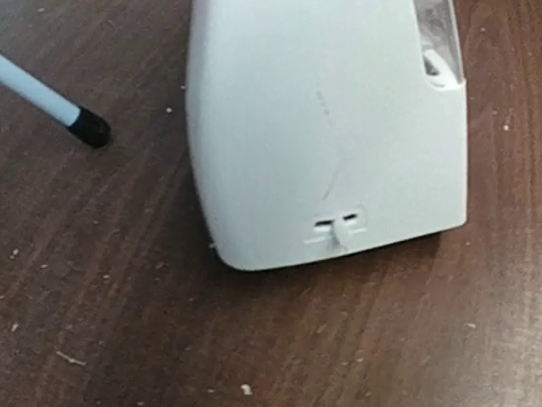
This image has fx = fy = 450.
**What's the camera's distance to the metronome at (316, 87), in meters? Answer in a sentence.**
The metronome at (316, 87) sits 0.143m from the camera.

**The spot at pixel (275, 221) — depth, in meters? Answer in a sentence.**
The range from the camera to the spot at pixel (275, 221) is 0.168m.

**Can you measure the metronome at (316, 87) to the spot at pixel (511, 351), in meters? Answer in a sentence.**
Between the metronome at (316, 87) and the spot at pixel (511, 351), the distance is 0.131m.

**Find the distance between the spot at pixel (12, 134) and the camera. [meters] Answer in a sentence.**
The distance from the camera to the spot at pixel (12, 134) is 0.305m.

**How far does the spot at pixel (308, 220) sit from the spot at pixel (275, 221), in meters? Answer in a sentence.**
The spot at pixel (275, 221) and the spot at pixel (308, 220) sit about 0.013m from each other.

